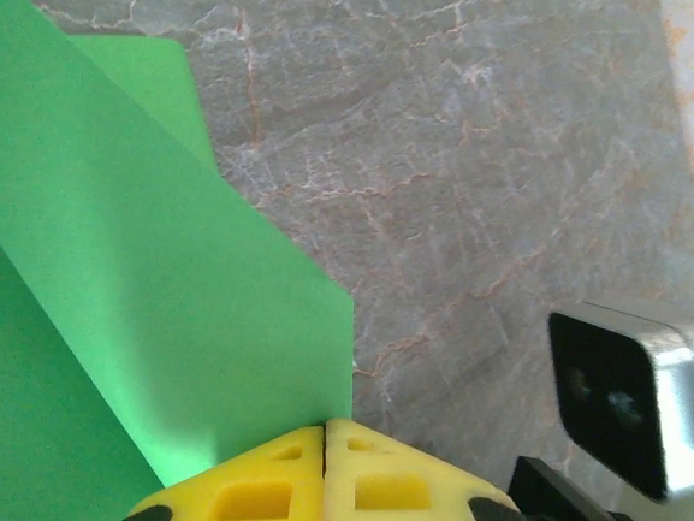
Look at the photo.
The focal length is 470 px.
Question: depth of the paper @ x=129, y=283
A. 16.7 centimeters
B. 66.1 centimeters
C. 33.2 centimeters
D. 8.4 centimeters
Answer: D

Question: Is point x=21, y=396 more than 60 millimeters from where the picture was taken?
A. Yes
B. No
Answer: A

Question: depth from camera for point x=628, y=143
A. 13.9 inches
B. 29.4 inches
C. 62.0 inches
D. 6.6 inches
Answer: A

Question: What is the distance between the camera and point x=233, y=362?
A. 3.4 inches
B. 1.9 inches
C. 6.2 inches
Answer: A

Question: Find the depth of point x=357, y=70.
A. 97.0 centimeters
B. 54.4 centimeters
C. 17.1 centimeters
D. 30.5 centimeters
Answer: C

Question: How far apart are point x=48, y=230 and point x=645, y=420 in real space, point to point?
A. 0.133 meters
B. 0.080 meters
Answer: A

